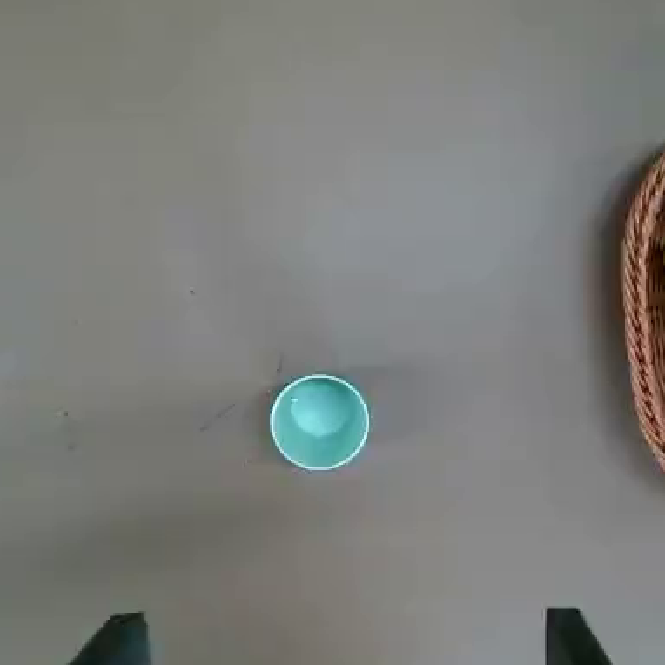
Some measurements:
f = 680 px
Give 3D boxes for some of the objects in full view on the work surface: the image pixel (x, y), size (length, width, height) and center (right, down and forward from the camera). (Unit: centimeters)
light blue round object: [317, 422], [8.3, 7.3, 5.6], [-1.1, 7.8, 58.7] cm

